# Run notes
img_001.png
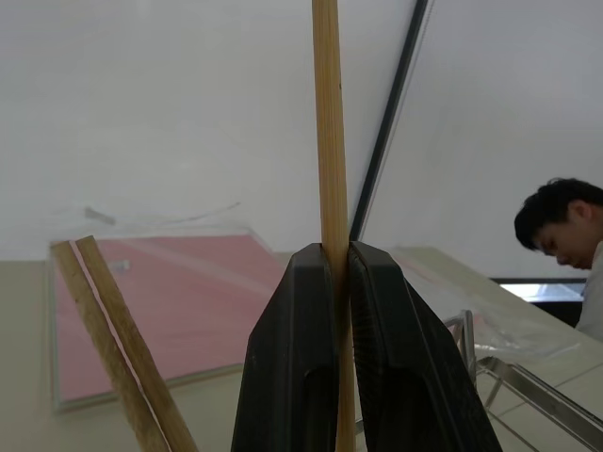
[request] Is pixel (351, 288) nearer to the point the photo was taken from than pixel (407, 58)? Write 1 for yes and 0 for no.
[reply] 1
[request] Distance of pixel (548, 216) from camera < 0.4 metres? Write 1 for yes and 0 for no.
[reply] 0
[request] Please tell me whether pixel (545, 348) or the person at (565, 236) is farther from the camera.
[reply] The person at (565, 236).
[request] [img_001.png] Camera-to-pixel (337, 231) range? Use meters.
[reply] 0.092 metres.
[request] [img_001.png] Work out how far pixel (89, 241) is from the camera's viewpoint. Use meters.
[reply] 0.130 metres.
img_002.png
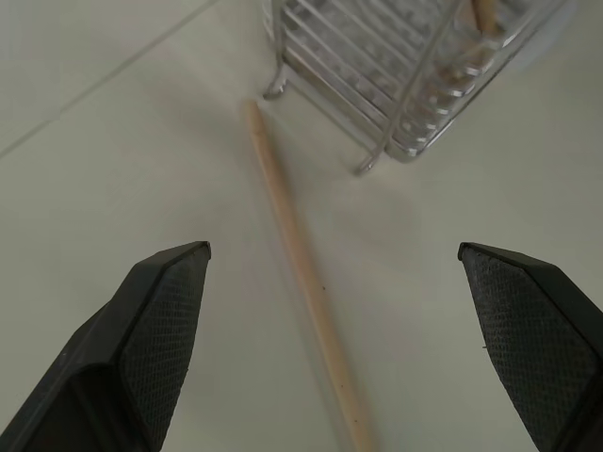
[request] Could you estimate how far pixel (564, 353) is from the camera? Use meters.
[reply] 0.062 metres.
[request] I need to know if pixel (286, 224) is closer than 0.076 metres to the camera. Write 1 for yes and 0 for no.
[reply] 0
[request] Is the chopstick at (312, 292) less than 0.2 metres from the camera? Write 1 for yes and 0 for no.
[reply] 1
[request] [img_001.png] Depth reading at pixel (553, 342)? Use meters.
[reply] 0.564 metres.
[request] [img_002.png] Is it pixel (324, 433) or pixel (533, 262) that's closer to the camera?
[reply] Pixel (533, 262).
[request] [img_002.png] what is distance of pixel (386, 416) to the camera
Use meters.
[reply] 0.149 metres.
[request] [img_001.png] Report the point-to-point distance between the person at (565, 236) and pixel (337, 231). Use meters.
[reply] 1.044 metres.
